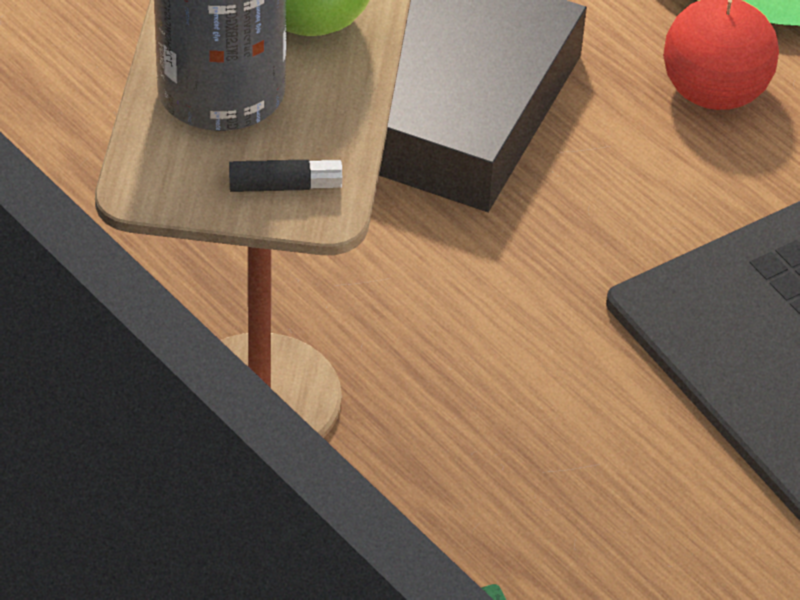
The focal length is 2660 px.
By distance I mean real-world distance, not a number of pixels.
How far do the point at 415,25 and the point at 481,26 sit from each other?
0.133 ft

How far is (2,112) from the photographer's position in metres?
1.630

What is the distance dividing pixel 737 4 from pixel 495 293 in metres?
0.247

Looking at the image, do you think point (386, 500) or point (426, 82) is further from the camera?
point (426, 82)

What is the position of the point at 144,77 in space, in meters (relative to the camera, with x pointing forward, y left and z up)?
(1.307, 0.125, 0.109)

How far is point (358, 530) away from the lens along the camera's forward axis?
0.803 m

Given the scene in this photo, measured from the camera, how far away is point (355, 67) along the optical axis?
4.323ft

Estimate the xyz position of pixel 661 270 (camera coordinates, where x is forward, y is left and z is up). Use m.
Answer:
(1.545, -0.152, 0.017)

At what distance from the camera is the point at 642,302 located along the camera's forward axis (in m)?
1.527

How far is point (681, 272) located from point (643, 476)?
5.75 inches

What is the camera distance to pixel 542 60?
161.7 centimetres

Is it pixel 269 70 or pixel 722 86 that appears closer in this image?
pixel 269 70

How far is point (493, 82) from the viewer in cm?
160.2

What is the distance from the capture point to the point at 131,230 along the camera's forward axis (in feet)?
4.080

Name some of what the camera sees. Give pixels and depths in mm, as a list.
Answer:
- plug (284, 175): 1249 mm

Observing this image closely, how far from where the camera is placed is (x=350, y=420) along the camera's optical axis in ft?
4.839

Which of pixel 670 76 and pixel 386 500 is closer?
pixel 386 500

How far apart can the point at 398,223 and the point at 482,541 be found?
23.9 cm
